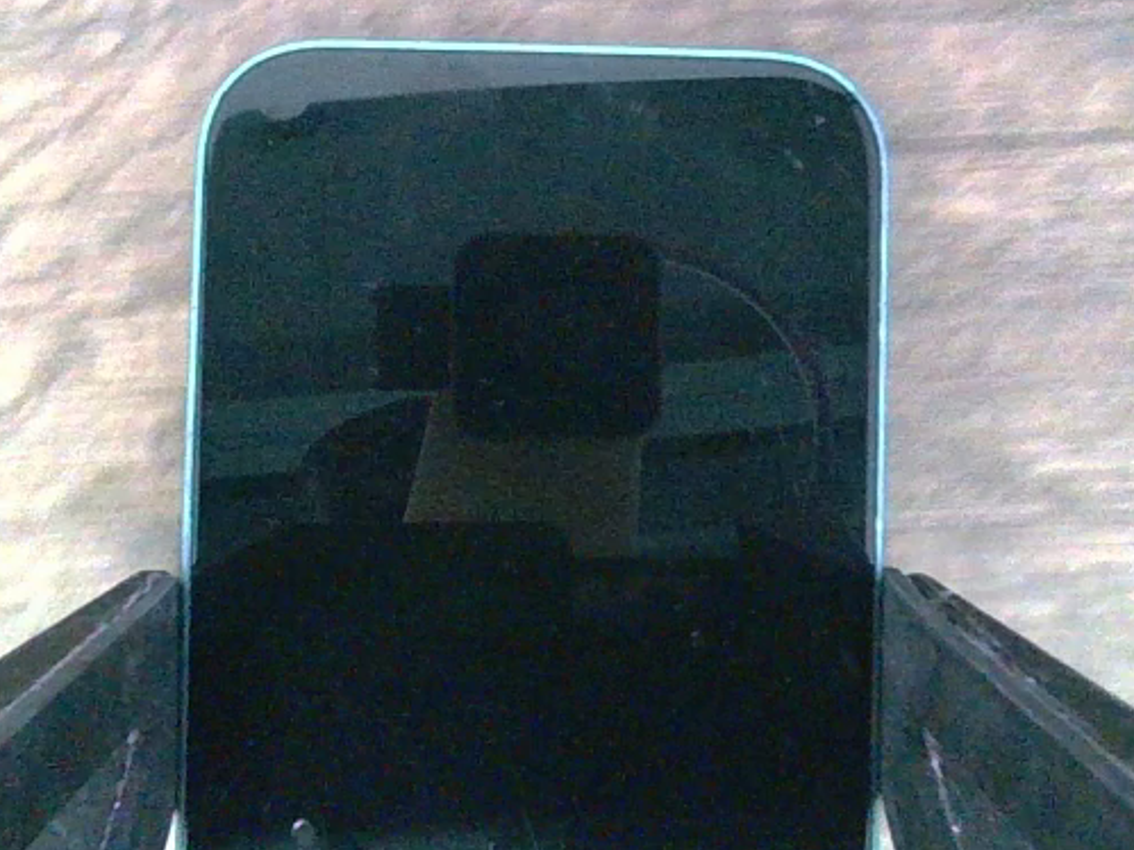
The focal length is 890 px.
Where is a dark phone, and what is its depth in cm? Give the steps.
Location: (557, 348)
Edges: (455, 336), (657, 336)
Size in pixels = 657 − 455 = 202 px
Actual size ≈ 2.1 cm
Distance = focal length × actual size / size in pixels = 890 × 2.1 / 202 = 9.3 cm
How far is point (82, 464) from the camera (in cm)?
9.8
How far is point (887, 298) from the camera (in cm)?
9.7
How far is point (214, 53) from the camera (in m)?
0.098
